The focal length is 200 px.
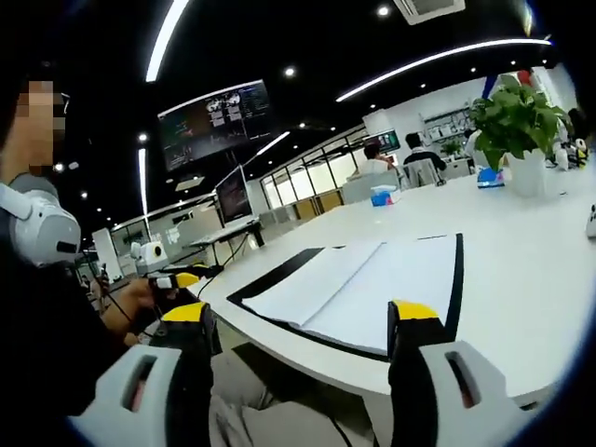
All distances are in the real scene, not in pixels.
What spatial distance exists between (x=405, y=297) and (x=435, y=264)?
9.2 centimetres

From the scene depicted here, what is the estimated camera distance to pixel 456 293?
179 mm

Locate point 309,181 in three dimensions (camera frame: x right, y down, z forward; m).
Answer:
(0.300, -1.137, 5.533)

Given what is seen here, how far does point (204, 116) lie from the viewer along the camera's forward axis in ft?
2.638

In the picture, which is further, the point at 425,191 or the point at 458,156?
the point at 458,156

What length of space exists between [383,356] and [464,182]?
0.986m

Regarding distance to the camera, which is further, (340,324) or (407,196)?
(407,196)

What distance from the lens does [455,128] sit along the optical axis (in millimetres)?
3191

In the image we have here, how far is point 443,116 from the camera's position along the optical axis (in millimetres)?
3330

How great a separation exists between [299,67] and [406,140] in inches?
81.58

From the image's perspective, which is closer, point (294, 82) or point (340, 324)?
point (340, 324)

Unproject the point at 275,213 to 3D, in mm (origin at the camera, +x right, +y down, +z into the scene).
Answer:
(-700, -208, 5702)

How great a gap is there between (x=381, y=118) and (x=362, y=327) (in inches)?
222.21

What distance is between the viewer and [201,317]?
0.282 ft

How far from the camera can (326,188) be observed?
5535 mm

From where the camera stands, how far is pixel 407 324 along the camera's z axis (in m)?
0.074

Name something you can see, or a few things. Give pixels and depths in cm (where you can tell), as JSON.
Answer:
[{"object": "bound document", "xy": [368, 283], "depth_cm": 30.1}, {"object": "white counter", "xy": [521, 270]}]

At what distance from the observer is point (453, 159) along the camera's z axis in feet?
6.841
